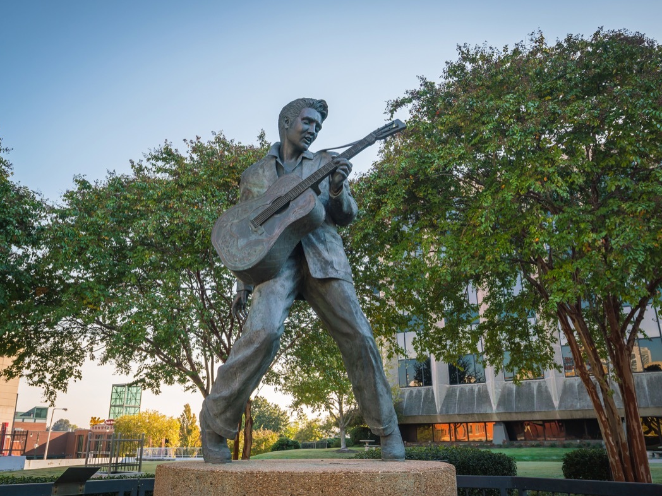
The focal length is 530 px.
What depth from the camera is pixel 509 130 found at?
403 inches

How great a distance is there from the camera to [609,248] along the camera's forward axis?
11.0 metres

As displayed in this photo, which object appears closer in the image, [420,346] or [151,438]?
[420,346]

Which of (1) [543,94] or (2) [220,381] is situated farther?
(1) [543,94]

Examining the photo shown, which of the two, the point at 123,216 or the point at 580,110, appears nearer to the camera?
the point at 580,110

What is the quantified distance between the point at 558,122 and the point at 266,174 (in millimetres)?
8129

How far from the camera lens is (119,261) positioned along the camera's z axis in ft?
46.4

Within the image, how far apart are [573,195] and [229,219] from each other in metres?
10.5

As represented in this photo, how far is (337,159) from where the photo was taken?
12.1 feet

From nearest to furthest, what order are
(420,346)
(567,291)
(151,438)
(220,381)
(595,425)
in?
(220,381) → (567,291) → (420,346) → (595,425) → (151,438)

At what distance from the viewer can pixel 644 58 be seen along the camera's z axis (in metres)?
10.9

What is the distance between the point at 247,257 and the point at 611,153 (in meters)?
9.73

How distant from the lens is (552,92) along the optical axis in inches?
445

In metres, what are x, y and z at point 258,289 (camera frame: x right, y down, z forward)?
(-0.50, 0.28, 3.61)

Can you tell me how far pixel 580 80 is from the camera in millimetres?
11146

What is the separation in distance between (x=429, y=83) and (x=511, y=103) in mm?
2825

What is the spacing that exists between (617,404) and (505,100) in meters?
22.8

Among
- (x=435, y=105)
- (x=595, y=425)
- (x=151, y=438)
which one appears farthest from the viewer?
(x=151, y=438)

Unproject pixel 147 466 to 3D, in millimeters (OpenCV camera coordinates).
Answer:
(-8332, 9936, 23761)

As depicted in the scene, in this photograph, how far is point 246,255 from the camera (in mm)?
3493

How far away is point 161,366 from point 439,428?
84.5 feet

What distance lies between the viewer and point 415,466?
9.29 feet

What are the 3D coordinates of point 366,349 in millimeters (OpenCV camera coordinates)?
(244, 693, 3603)
